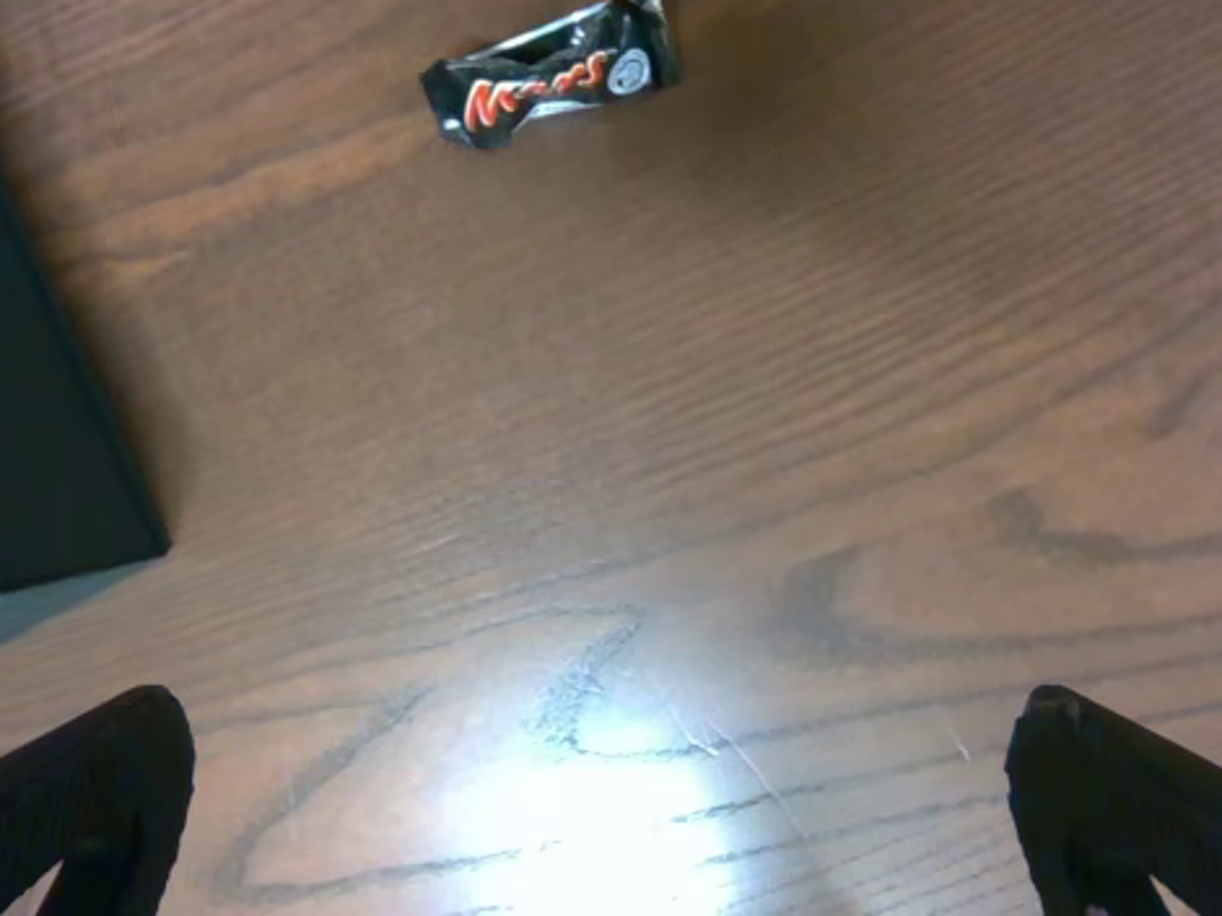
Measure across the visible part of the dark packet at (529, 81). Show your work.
Actual size: about 8.1 cm
Edges: (437, 114), (670, 32)
Size in pixels = sqrt((670 - 437)^2 + (114 - 32)^2) = 247 px
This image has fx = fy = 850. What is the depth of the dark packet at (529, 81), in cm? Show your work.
Distance = focal length * actual size / size in pixels = 850 * 8.1 / 247 = 27.9 cm
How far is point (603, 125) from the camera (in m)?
0.290
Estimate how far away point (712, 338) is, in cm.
28.6
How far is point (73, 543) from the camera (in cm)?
27.3
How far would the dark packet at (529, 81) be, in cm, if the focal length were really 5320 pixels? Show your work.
Distance = focal length * actual size / size in pixels = 5320 * 8.1 / 247 = 174.5 cm
